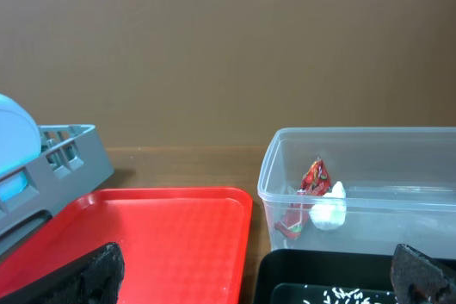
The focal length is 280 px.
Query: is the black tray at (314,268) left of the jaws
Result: no
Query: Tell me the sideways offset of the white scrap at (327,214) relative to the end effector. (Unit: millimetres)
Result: Looks like 65 millimetres to the right.
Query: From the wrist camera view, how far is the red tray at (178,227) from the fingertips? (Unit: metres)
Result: About 0.327 metres straight-line.
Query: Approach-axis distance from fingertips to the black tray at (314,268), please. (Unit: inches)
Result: The black tray at (314,268): 5.6 inches.
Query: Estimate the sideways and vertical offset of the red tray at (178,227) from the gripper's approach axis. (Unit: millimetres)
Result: Move the gripper 113 millimetres to the left and 187 millimetres down.
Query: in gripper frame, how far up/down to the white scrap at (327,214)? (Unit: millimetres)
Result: Move the gripper 89 millimetres down.
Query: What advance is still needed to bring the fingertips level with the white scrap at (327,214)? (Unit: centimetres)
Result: 14.4 centimetres more.
